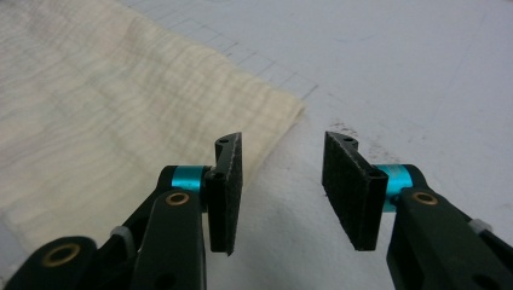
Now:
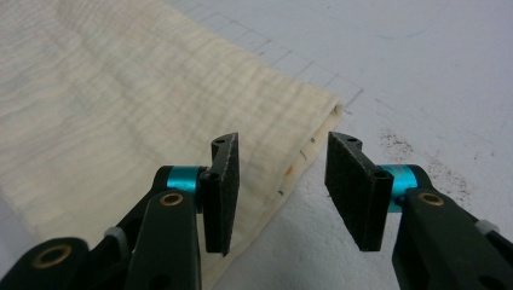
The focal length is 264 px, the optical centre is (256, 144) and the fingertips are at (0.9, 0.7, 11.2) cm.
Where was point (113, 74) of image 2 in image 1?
[96, 88]
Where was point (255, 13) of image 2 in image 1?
[225, 19]
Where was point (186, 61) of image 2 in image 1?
[164, 73]
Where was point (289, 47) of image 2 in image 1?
[254, 49]
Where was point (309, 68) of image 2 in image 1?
[271, 67]
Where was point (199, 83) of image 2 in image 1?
[176, 92]
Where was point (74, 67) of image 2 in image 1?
[53, 78]
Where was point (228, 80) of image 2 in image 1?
[202, 87]
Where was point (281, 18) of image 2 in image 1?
[248, 23]
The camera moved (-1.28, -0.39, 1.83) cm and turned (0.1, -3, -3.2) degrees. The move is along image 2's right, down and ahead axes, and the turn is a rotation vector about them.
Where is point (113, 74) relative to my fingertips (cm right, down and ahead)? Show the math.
Same point in image 1: (96, 88)
Lens distortion: small
Without the rotation = (96, 88) rotated by (-0.1, 3, 3.2) degrees = (118, 82)
Disparity in y = 82 - 74 = 8 px, too small to triangulate
Estimated depth: about 17.2 cm
Right of the camera = (x - centre x) * depth / focal length = (113 - 256) * 17.2 / 264 = -9.3 cm
Down from the camera = (y - centre y) * depth / focal length = (74 - 144) * 17.2 / 264 = -4.6 cm
From the fingertips = (right, down, depth) - fingertips = (-9.3, -4.6, 17.2) - (0.9, 0.7, 11.2) = (-10.2, -5.3, 6.0) cm
Would closing now pinch that exact spot? no
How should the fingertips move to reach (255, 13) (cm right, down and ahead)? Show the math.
Same point in image 1: (225, 19)
Lens distortion: small, but the point shifts too little to triangulate reliably
Estimated depth: about 22.0 cm
Right of the camera = (x - centre x) * depth / focal length = (255 - 256) * 22.0 / 264 = -0.1 cm
Down from the camera = (y - centre y) * depth / focal length = (13 - 144) * 22.0 / 264 = -10.9 cm
From the fingertips = (right, down, depth) - fingertips = (-0.1, -10.9, 22.0) - (0.9, 0.7, 11.2) = (-1.0, -11.6, 10.8) cm
Would closing now pinch that exact spot? no
